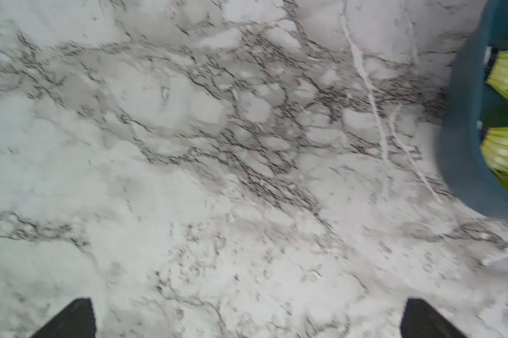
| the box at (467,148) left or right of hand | right |
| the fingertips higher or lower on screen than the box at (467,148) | lower |
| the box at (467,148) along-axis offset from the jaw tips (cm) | 10 |
